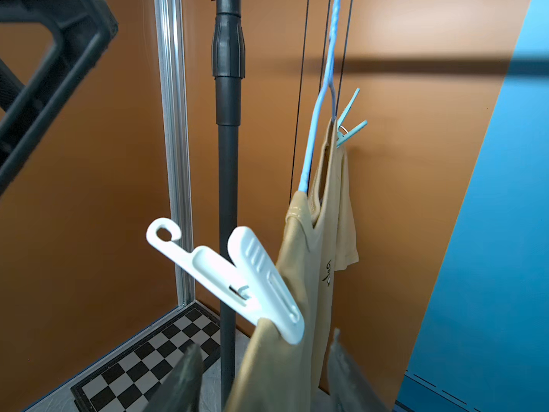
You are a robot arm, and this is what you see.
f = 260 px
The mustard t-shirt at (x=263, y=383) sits 4 in from the camera.
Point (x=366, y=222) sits 18 in from the camera.
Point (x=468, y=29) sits 13 in from the camera.
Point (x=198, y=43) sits 22 in from the camera.
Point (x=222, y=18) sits 9 in from the camera.
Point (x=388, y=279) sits 18 in from the camera.
